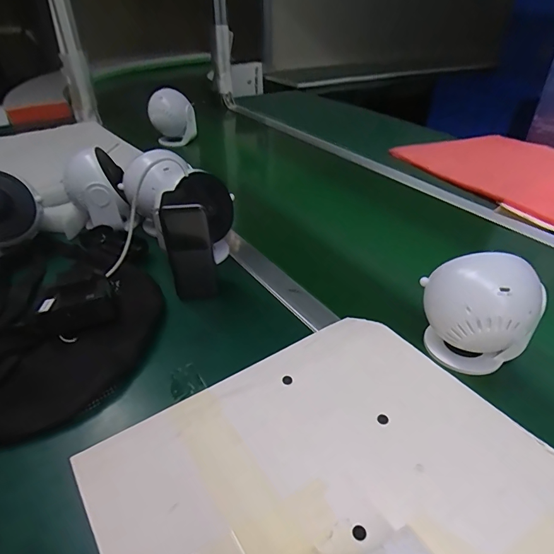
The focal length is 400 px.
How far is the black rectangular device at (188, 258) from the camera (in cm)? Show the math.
Edge pixels: (180, 205), (199, 299)
Physical size: about 11.6 cm
Size in pixels = sqrt((199 - 180)^2 + (299 - 205)^2) = 96 px
Depth = focal length * physical size / size in pixels = 400 * 11.6 / 96 = 48.3 cm
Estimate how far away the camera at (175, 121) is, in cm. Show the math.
Edge pixels: (171, 88), (171, 147)
Physical size: about 14.4 cm
Size in pixels = 147 - 88 = 59 px
Depth = focal length * physical size / size in pixels = 400 * 14.4 / 59 = 97.6 cm
